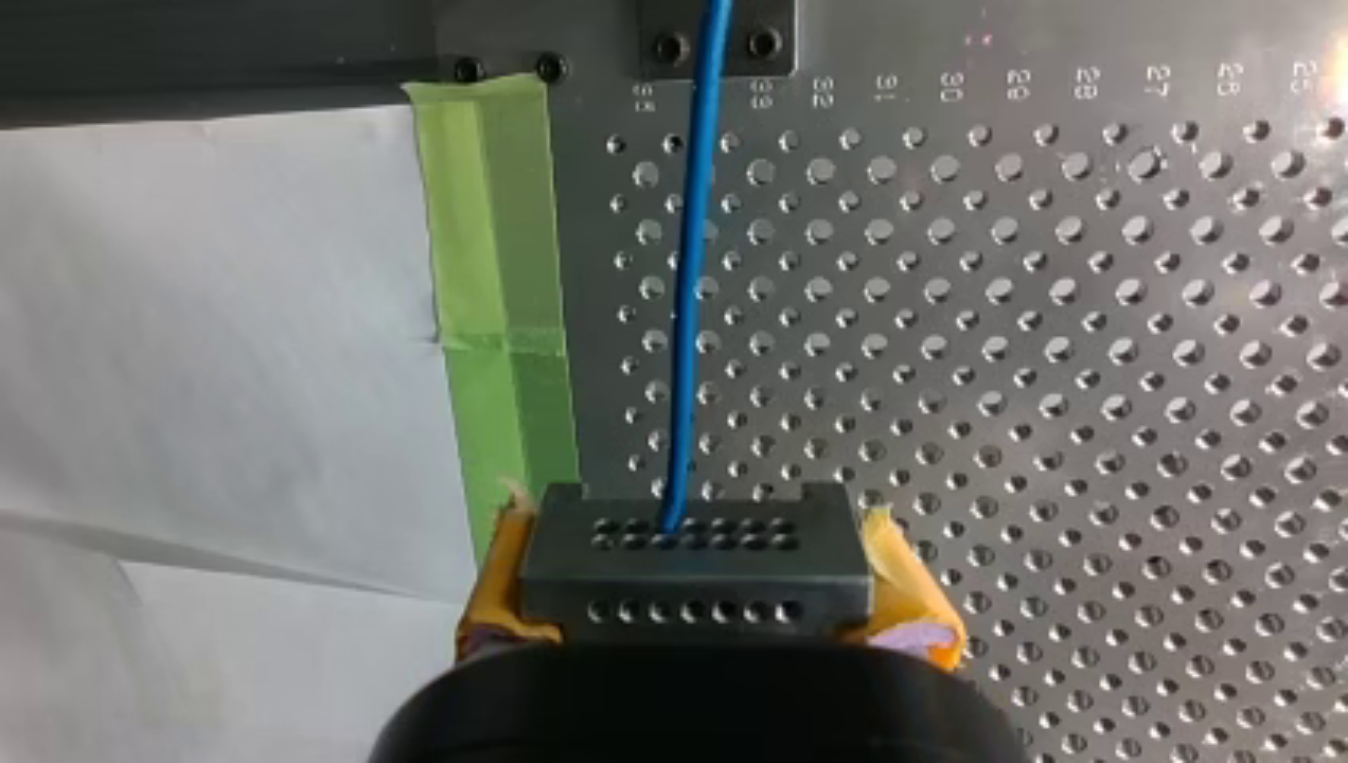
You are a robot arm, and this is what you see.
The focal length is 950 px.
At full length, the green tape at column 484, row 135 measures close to 15cm.
